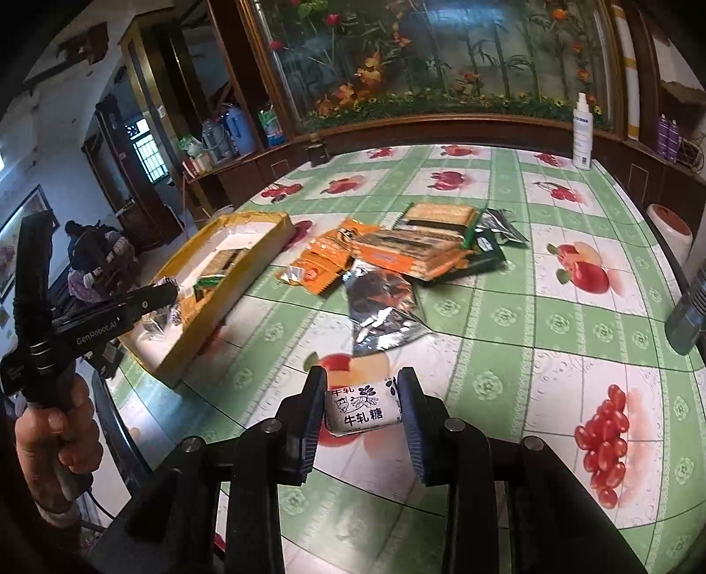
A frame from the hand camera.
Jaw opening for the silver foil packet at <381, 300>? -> around 5.6 cm
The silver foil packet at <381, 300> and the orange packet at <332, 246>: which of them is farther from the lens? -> the orange packet
